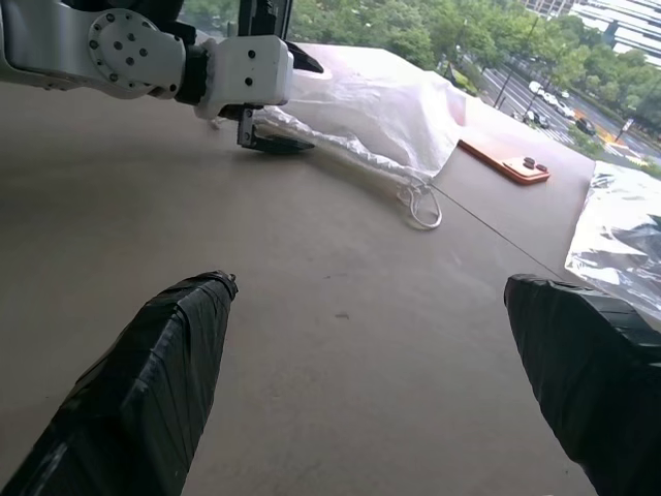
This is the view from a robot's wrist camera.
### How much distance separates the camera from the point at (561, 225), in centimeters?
That's 41.3 cm.

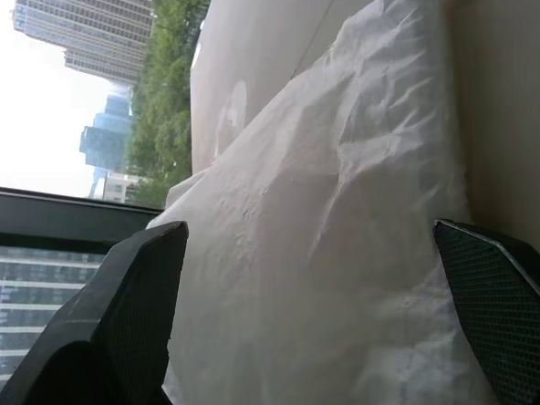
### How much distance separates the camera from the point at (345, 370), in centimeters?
That's 10.2 cm.

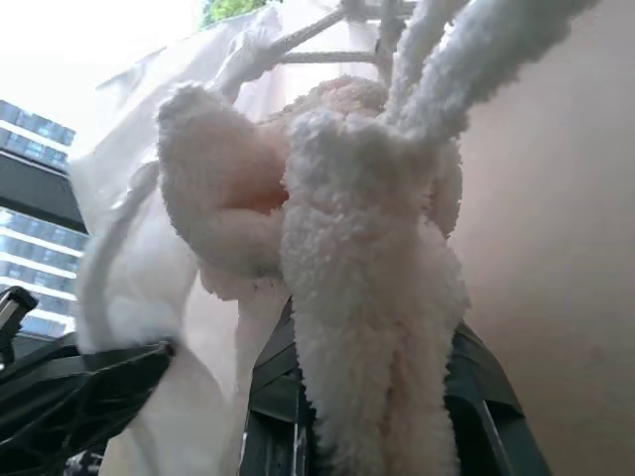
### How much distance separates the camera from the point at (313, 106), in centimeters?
That's 8.0 cm.

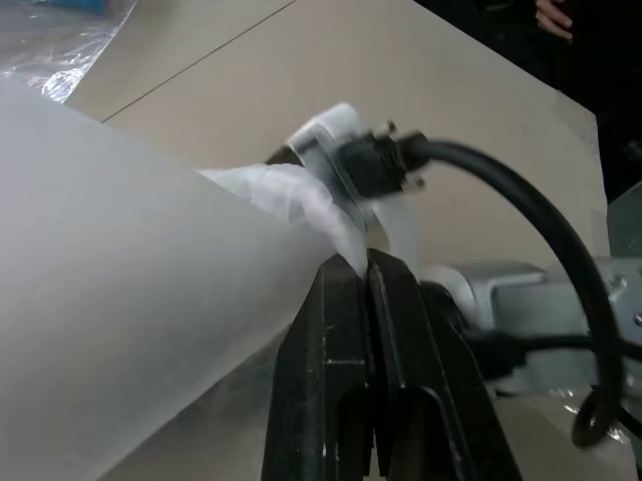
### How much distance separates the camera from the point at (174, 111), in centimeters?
That's 24.9 cm.

